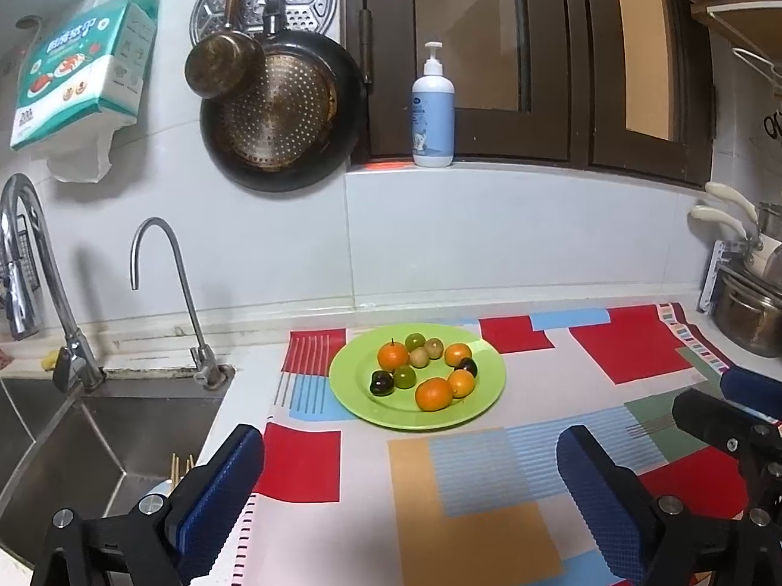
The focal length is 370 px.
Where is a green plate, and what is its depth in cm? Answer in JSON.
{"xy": [353, 366], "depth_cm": 47.4}
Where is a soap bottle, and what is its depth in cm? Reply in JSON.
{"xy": [432, 91], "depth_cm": 42.4}
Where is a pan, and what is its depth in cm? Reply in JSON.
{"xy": [284, 134], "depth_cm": 39.0}
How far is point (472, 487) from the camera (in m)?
0.318
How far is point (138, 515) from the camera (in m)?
0.059
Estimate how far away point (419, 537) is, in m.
0.272
